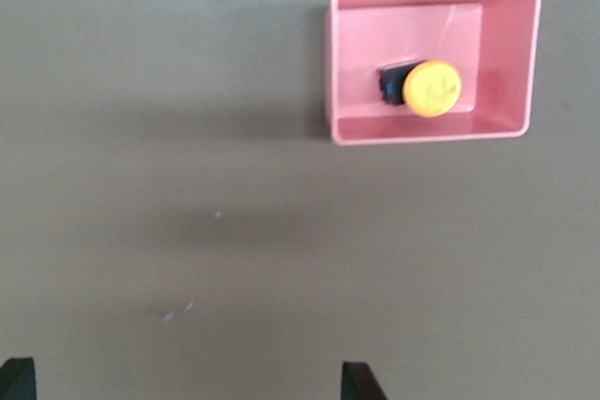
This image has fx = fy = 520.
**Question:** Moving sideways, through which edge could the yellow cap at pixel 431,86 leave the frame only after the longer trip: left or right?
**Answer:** left

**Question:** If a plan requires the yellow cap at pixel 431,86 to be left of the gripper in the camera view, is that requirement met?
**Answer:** no

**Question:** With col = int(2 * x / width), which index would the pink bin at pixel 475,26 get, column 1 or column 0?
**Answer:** column 1

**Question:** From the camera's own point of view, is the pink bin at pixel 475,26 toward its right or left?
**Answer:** right

